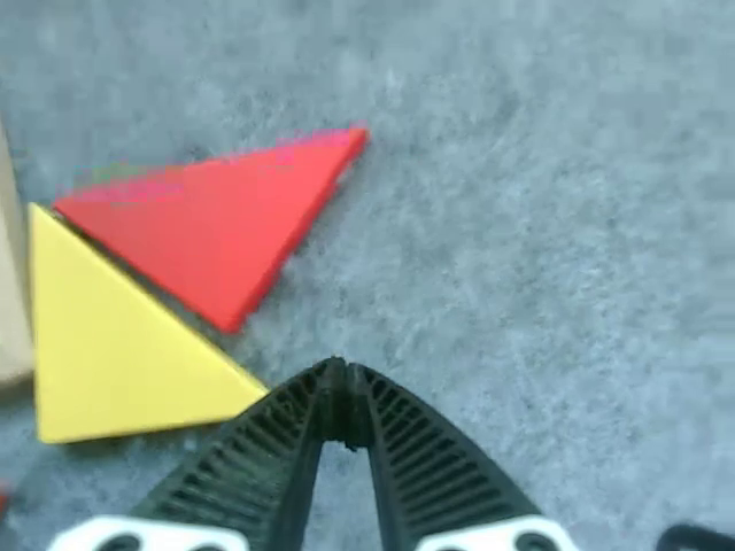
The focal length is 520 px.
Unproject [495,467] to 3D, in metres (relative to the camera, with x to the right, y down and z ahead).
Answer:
(0.020, 0.034, 0.091)

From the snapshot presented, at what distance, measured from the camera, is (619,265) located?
0.463 feet

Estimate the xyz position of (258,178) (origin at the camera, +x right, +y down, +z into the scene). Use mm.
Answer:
(-35, -28, 147)

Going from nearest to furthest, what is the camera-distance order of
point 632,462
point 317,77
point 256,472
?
point 256,472, point 632,462, point 317,77

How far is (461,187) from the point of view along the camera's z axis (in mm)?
149

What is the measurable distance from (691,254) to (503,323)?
0.05m

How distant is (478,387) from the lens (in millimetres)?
140

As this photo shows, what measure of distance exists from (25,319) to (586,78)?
173 millimetres

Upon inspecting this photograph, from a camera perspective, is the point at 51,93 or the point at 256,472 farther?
the point at 51,93

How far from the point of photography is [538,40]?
15.3cm

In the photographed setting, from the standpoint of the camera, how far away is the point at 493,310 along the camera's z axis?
14.3cm

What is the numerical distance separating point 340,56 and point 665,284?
0.374ft

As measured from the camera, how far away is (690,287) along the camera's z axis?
138 mm

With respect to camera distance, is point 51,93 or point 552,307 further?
point 51,93

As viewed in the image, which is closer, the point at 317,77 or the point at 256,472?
the point at 256,472

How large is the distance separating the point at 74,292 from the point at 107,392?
0.03 meters

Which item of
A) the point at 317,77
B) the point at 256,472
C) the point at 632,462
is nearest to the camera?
the point at 256,472

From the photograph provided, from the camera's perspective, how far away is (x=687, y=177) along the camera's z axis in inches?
5.64

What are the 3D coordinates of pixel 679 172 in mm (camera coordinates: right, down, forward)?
(82, -29, 144)

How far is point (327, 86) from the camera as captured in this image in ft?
0.52

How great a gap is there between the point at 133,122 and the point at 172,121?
13 mm

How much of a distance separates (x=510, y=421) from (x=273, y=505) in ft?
0.25

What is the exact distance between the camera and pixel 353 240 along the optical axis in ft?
0.49
